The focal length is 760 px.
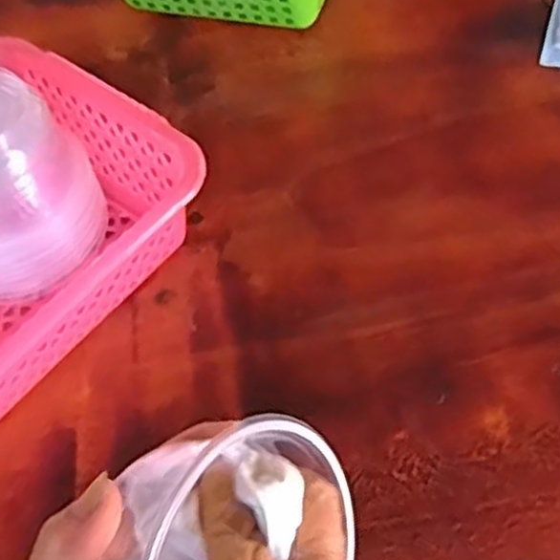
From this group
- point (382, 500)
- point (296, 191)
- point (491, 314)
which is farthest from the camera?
point (296, 191)

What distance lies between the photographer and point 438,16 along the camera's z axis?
2.024 feet

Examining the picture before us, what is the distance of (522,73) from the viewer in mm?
568

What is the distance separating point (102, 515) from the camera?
0.877 ft

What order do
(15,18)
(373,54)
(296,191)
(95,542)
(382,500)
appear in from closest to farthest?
(95,542) → (382,500) → (296,191) → (373,54) → (15,18)

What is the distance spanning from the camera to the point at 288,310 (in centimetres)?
48.8

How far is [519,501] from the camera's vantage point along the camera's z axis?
15.87 inches

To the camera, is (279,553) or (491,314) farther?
(491,314)

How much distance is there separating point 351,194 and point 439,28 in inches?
7.28

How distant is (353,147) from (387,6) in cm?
16.1

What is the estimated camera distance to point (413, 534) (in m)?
0.403

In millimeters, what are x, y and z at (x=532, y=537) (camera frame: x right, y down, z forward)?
(134, 136, 391)

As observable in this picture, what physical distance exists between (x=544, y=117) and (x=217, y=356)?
0.291 metres

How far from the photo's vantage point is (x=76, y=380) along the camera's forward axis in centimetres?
47.8

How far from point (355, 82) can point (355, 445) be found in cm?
29.4

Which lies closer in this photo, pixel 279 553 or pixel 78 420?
pixel 279 553

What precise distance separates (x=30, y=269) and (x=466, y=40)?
0.369m

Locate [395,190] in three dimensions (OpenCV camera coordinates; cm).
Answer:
(8.1, -6.2, 52.5)

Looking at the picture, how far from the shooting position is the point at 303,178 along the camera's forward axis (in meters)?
0.544

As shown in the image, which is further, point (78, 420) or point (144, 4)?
point (144, 4)

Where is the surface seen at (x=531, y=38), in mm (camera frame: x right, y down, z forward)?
(199, -190, 584)

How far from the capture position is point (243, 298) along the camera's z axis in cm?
49.5

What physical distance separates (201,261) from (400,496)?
0.202 metres
